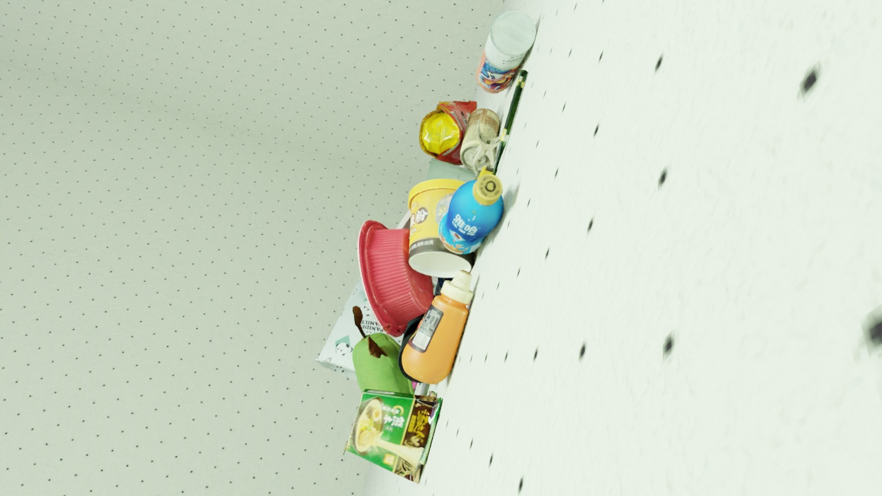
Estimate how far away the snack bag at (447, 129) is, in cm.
118.7
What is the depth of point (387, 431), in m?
0.80
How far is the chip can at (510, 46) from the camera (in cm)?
106.8
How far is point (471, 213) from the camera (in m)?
0.75
